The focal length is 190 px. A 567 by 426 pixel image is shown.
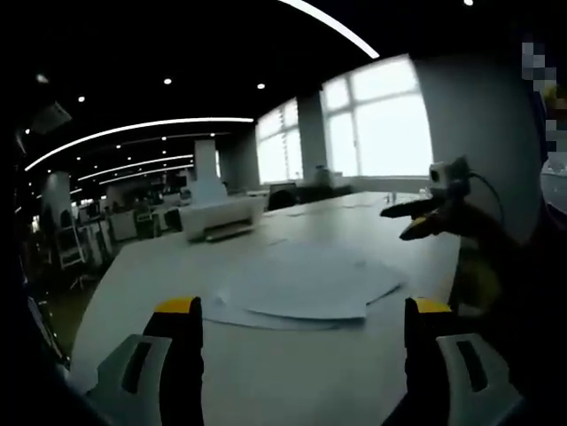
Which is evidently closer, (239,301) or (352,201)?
(239,301)

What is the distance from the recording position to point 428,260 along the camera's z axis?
406mm

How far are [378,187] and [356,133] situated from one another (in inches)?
34.88

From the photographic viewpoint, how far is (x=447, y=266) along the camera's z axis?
34.9 centimetres

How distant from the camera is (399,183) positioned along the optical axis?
223.0 centimetres

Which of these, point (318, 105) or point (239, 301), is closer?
point (239, 301)

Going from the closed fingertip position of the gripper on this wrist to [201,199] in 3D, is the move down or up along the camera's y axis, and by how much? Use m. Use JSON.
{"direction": "up", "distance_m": 0.137}

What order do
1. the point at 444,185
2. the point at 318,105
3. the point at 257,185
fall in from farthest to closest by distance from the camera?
the point at 257,185
the point at 318,105
the point at 444,185

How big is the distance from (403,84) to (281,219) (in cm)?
242.7

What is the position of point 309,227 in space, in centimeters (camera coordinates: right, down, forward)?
(4.3, 6.1, 84.7)

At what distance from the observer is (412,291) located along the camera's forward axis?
0.30 meters

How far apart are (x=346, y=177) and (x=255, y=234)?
2352 millimetres

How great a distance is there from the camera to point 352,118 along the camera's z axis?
2549 millimetres

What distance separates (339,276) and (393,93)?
8.672 feet

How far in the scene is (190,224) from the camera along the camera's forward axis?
0.72 metres

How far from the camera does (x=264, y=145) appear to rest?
4.48m

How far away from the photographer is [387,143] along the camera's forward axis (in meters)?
2.24

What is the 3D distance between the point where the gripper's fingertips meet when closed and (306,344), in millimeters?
169

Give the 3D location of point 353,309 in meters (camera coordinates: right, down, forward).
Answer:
(0.093, 0.164, 0.285)

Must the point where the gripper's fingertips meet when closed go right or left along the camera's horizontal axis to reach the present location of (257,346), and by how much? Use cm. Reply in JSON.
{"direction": "left", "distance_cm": 6.0}

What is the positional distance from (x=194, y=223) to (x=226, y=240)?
0.18m

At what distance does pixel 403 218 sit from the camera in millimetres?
833

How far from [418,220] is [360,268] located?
23.0 centimetres

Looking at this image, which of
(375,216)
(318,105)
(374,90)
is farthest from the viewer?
(318,105)

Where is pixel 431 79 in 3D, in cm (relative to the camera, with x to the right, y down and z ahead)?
(165.3, -169.8, 144.8)

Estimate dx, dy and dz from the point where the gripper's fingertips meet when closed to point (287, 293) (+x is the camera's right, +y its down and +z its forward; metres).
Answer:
(-0.023, 0.112, 0.236)

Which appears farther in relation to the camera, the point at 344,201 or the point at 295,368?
the point at 344,201
